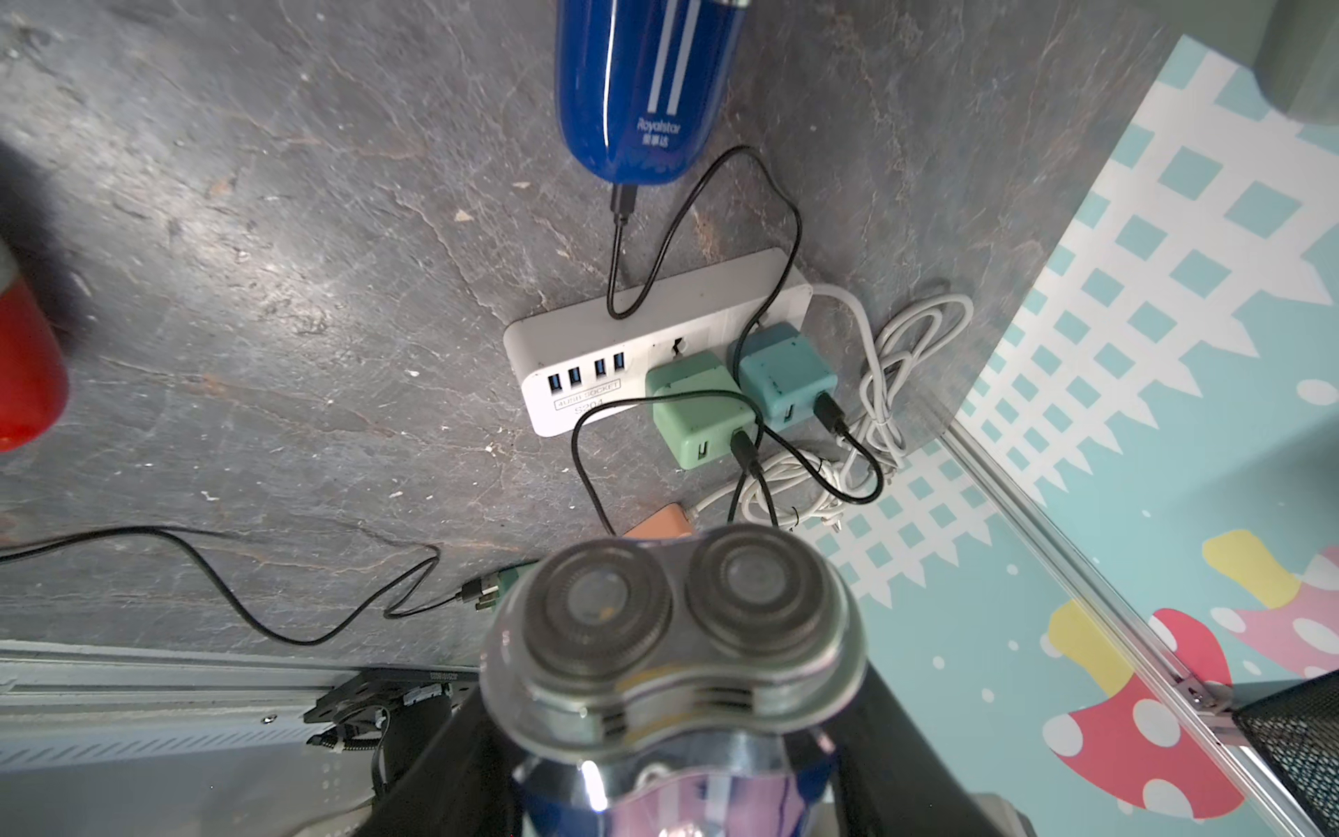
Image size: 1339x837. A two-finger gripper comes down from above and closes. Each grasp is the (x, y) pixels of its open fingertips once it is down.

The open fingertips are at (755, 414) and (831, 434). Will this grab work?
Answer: Yes

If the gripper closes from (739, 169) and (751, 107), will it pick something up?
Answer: Yes

